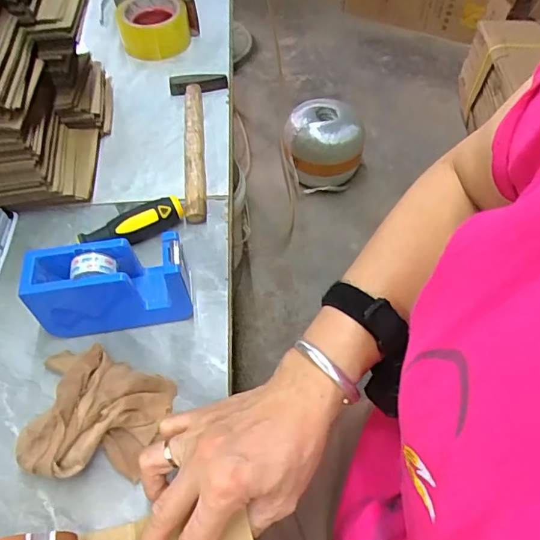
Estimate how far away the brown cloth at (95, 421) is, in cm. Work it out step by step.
Edge pixels: (100, 344), (51, 477)
Real size across the view ≈ 11.1 cm
Size in the image = √((100 − 51)² + (477 − 344)²) = 142 px
Focal length ≈ 480 px
Distance = focal length × real size / size in the image = 480 × 11.1 / 142 = 37.5 cm
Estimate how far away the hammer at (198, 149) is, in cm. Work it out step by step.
Edge pixels: (197, 74), (197, 224)
Real size across the view ≈ 17.7 cm
Size in the image = 224 − 74 = 150 px
Distance = focal length × real size / size in the image = 480 × 17.7 / 150 = 56.6 cm
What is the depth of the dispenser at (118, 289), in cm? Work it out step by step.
Edge pixels: (18, 296), (188, 273)
Real size across the view ≈ 14.9 cm
Size in the image = √((188 − 18)² + (296 − 273)²) = 172 px
Distance = focal length × real size / size in the image = 480 × 14.9 / 172 = 41.6 cm
